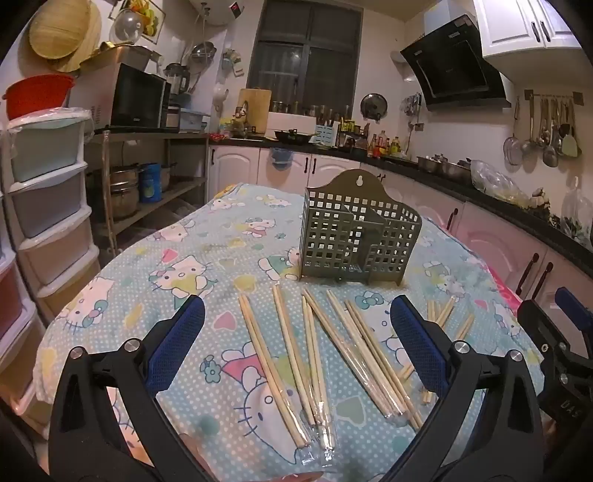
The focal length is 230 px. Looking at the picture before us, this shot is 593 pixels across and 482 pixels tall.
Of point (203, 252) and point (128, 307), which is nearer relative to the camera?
point (128, 307)

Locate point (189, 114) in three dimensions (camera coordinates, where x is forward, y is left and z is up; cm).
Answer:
(126.6, 72.4, 82.9)

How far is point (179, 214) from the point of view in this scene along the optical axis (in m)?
1.309

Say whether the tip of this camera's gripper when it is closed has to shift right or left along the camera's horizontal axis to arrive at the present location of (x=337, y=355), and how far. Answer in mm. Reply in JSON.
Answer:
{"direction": "right", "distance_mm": 43}

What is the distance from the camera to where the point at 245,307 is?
0.838 ft

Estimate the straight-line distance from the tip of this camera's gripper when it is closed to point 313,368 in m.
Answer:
0.108

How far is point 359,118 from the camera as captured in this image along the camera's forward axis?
211.8 cm

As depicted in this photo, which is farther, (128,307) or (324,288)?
(324,288)

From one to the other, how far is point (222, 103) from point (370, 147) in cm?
152.9

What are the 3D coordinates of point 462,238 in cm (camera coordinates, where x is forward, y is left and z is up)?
(66.4, -59.9, -0.9)

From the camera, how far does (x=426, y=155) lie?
64.85 inches

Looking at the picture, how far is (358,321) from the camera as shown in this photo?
0.256m

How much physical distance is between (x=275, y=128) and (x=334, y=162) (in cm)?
80.0

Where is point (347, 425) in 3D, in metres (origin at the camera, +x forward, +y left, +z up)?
(0.134, -0.042, -0.153)

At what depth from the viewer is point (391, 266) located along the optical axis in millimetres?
338

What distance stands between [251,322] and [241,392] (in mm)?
91

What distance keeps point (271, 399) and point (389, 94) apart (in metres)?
2.680

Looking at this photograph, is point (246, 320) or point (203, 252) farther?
point (203, 252)

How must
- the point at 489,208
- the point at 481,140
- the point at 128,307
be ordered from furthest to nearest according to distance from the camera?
the point at 481,140 > the point at 489,208 > the point at 128,307

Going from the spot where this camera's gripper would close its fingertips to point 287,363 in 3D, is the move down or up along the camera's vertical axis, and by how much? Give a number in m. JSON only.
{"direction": "down", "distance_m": 0.086}

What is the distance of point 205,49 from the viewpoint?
1395 millimetres

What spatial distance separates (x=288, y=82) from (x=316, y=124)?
0.592m

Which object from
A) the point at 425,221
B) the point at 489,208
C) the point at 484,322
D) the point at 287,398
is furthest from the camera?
the point at 425,221

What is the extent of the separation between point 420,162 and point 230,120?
174.2 centimetres

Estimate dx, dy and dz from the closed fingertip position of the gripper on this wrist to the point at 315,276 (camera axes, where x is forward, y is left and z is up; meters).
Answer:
(0.210, -0.029, -0.025)

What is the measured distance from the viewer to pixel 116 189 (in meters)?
0.674

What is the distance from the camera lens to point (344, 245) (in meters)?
0.319
